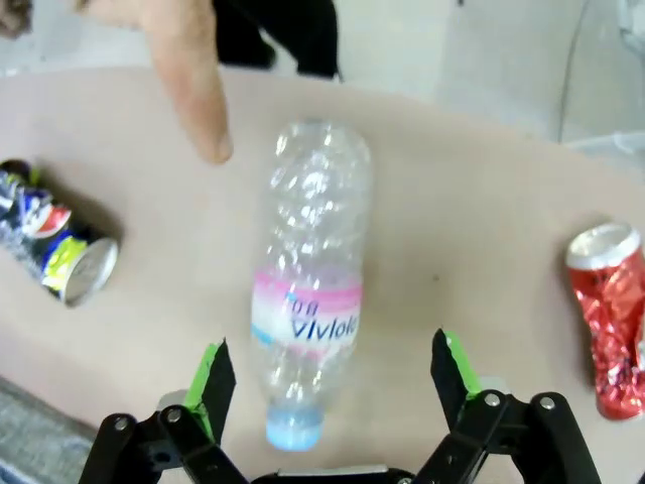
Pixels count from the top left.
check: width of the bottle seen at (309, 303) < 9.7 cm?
yes
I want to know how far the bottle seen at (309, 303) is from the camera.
~15.7 cm
